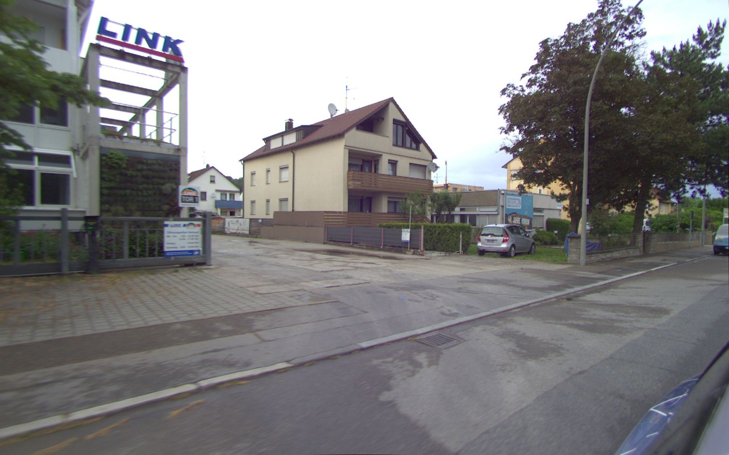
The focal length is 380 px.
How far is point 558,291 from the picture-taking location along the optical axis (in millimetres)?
8724

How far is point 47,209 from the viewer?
1287cm

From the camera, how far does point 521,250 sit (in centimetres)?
1881

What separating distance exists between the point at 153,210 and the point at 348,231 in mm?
11275

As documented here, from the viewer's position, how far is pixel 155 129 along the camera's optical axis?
15305 mm

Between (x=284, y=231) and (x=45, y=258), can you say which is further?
(x=284, y=231)

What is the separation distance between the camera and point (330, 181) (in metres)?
26.0

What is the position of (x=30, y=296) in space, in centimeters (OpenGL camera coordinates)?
(-597, -128, -685)

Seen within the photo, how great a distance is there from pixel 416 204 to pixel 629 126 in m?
12.3

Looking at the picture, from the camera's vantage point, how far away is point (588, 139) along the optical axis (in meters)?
17.6

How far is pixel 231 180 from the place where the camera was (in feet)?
189

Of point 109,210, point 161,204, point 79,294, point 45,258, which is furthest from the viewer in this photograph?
point 161,204

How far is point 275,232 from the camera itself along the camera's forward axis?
2830 cm

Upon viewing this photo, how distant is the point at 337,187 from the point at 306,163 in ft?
14.4

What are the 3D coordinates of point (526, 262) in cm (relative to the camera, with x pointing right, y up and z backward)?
(671, -150, -1512)

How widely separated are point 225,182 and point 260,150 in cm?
2449

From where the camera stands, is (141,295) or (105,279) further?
(105,279)

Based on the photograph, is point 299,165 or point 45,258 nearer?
point 45,258

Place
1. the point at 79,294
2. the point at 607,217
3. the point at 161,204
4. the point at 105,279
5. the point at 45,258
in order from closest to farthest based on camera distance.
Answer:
the point at 79,294
the point at 105,279
the point at 45,258
the point at 161,204
the point at 607,217

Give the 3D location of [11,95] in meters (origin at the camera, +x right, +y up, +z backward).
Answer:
(-5.32, 1.88, -5.76)

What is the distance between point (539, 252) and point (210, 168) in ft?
161

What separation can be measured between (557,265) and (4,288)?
15.7 metres

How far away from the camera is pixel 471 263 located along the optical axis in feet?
46.5
